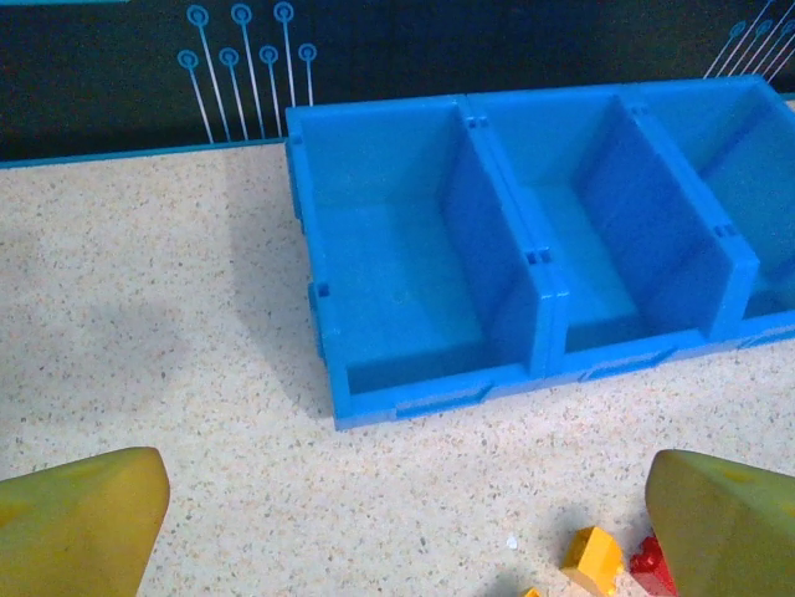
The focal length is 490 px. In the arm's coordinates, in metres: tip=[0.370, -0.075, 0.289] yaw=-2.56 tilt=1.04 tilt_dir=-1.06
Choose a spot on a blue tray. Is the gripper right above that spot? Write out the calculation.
Blue tray: pixel (512, 241)
Spot straight below the gripper: (357, 567)
Error right in the image ≈ 0.095 m
Error up in the image ≈ 0.195 m
Image right, in the arm's axes = (cos(yaw), sin(yaw)) = (cos(-2.56), sin(-2.56)) = (-0.836, -0.549)
Image up, in the arm's axes = (-sin(yaw), cos(yaw)) = (0.549, -0.836)
Move = error right · image right + error up · image up = 0.095 · (-0.836, -0.549) + 0.195 · (0.549, -0.836) = (0.028, -0.215) m
Goal = tip + move = (0.370, -0.075) + (0.028, -0.215) = (0.398, -0.290) m
Distance to move = √(0.028² + (-0.215)²) = 0.217 m
Lined up (within 0.02 m)? 0.217 ≥ 0.02, so no
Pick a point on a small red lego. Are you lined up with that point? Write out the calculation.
Small red lego: pixel (647, 565)
Spot straight below the gripper: (357, 567)
Error right in the image ≈ 0.194 m
Error up in the image ≈ 0.002 m
Image right, in the arm's axes = (cos(yaw), sin(yaw)) = (cos(-2.56), sin(-2.56)) = (-0.836, -0.549)
Image up, in the arm's axes = (-sin(yaw), cos(yaw)) = (0.549, -0.836)
Move = error right · image right + error up · image up = 0.194 · (-0.836, -0.549) + 0.002 · (0.549, -0.836) = (-0.161, -0.108) m
Goal = tip + move = (0.370, -0.075) + (-0.161, -0.108) = (0.209, -0.183) m
Distance to move = √((-0.161)² + (-0.108)²) = 0.194 m
Lined up (within 0.02 m)? 0.194 ≥ 0.02, so no
